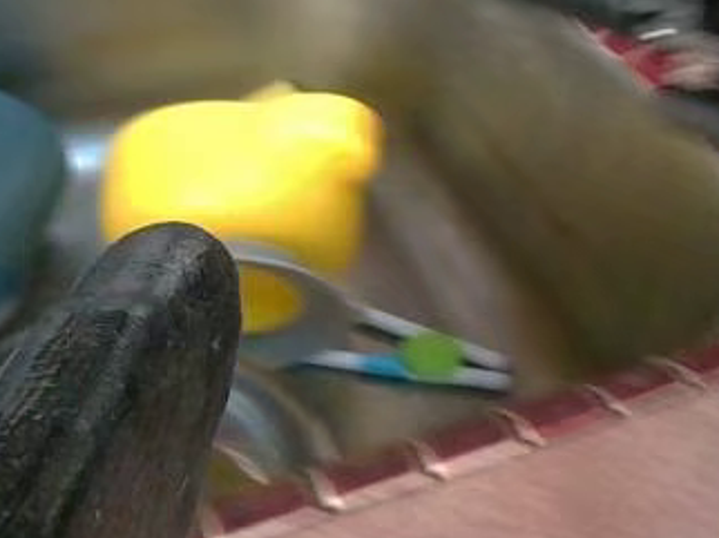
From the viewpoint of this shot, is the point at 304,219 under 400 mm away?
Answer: Yep
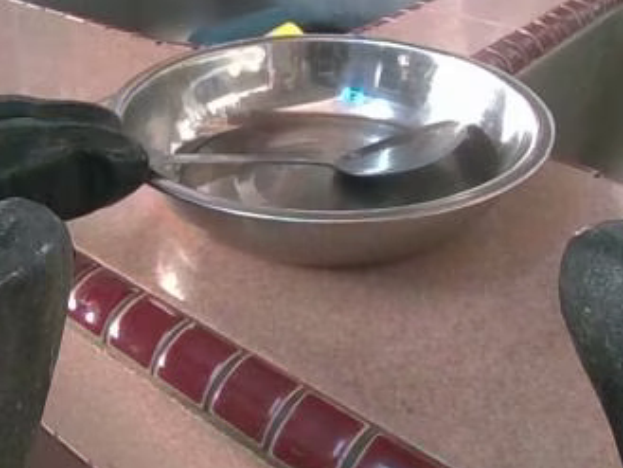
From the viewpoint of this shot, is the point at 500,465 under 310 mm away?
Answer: Yep
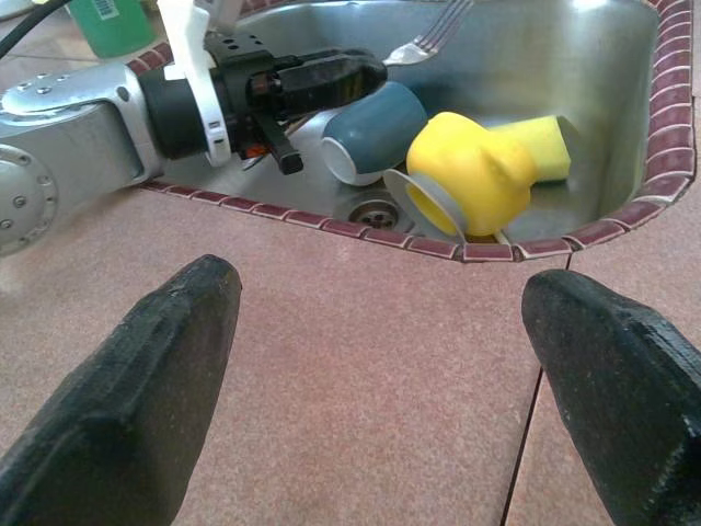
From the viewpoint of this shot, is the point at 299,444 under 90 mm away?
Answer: Nope
